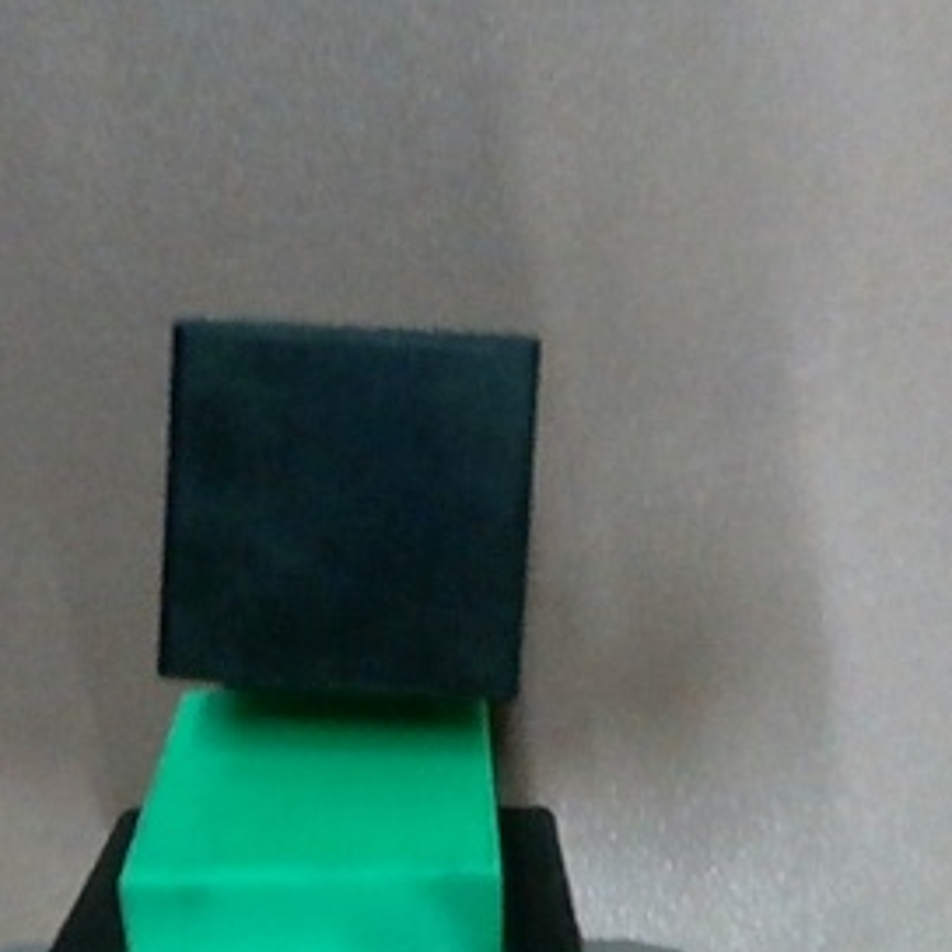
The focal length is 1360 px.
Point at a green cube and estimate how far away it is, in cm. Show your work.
Location: (313, 880)
Edges: (128, 936), (503, 926)
Apparent size = sqrt((503 - 128)^2 + (936 - 926)^2) = 375 px
True size ≈ 3.4 cm
Distance = focal length * true size / apparent size = 1360 * 3.4 / 375 = 12.3 cm
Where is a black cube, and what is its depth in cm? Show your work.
Location: (351, 467)
Edges: (338, 695), (357, 332)
Apparent size = sqrt((357 - 338)^2 + (695 - 332)^2) = 363 px
True size ≈ 3.4 cm
Distance = focal length * true size / apparent size = 1360 * 3.4 / 363 = 12.7 cm
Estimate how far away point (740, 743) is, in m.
0.161
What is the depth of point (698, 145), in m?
0.157
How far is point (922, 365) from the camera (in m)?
0.158
